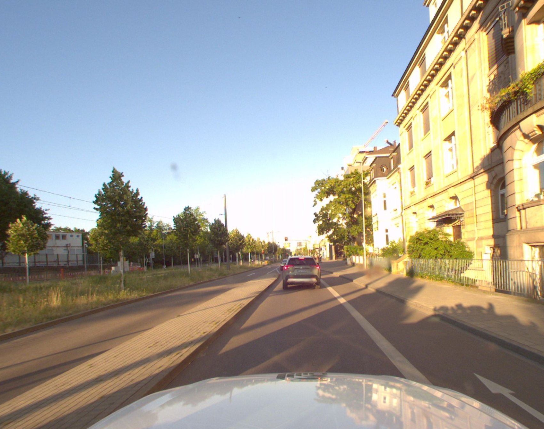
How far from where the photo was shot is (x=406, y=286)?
43.1 ft

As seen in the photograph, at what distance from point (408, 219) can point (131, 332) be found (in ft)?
84.6

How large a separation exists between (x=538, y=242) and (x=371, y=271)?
642 inches

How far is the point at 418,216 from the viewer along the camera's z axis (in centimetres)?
2632

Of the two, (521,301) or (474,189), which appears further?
(474,189)

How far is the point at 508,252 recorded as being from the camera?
10462 mm

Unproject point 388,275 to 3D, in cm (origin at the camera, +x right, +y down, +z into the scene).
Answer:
(776, 398, 1979)

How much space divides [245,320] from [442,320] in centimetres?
472

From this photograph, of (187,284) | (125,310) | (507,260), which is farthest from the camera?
(187,284)

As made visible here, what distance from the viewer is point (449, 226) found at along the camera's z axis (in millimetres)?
19839

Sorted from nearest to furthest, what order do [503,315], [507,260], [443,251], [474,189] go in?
[503,315]
[507,260]
[443,251]
[474,189]

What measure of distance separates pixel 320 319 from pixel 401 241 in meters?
23.9

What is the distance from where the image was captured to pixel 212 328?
6349 millimetres

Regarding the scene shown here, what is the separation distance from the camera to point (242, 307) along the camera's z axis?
9017mm

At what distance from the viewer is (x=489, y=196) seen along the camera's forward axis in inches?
602

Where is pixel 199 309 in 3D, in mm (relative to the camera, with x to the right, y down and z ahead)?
(-2204, 2889, 9474)

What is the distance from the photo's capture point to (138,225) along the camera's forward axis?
16.8 m

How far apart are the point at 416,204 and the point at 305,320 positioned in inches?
855

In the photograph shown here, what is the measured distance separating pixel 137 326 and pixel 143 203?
10017 millimetres

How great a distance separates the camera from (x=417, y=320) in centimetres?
687

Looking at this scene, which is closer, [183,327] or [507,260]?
[183,327]

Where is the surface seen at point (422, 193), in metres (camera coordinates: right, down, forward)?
(12.01, -1.67, 24.27)

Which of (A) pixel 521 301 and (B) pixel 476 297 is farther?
(B) pixel 476 297
